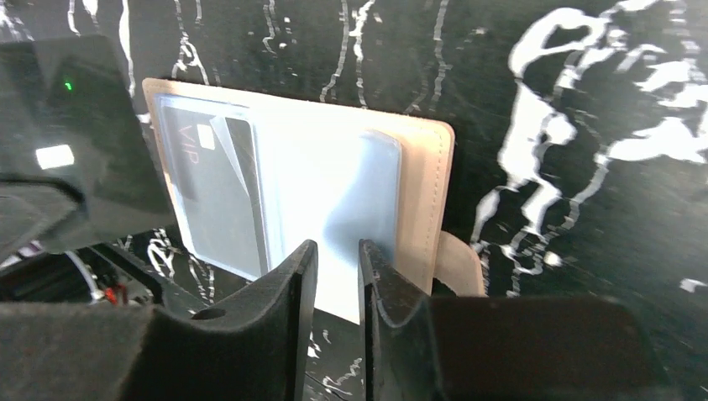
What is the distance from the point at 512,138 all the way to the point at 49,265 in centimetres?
36.1

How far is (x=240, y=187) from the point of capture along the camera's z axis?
17.3 centimetres

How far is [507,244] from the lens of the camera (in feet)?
0.412

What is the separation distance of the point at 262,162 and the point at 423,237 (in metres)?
0.077

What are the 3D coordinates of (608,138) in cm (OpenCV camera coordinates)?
(7.0, -1.7, 9.9)

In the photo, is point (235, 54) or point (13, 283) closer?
point (235, 54)

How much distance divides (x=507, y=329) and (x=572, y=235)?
9.8 centimetres

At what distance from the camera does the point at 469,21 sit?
0.344ft

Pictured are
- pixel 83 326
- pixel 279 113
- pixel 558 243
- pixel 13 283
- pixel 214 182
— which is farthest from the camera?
pixel 13 283

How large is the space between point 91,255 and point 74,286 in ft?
0.092

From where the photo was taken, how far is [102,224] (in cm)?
16.2

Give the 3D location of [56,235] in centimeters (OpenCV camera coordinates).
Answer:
(-12.9, 1.5, 15.6)

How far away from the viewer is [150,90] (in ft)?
0.602

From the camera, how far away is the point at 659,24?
0.280 ft

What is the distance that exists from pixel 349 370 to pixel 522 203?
0.140 meters

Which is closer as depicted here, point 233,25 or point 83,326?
point 83,326

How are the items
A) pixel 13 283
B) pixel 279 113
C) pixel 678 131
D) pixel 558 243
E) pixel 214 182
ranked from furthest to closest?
pixel 13 283
pixel 214 182
pixel 279 113
pixel 558 243
pixel 678 131

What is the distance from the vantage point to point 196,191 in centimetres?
18.9

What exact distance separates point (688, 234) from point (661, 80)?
43 mm

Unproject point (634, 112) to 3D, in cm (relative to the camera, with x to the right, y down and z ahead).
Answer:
(7.3, -2.3, 9.4)

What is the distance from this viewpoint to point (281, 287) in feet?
0.307

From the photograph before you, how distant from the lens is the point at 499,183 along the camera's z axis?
119mm
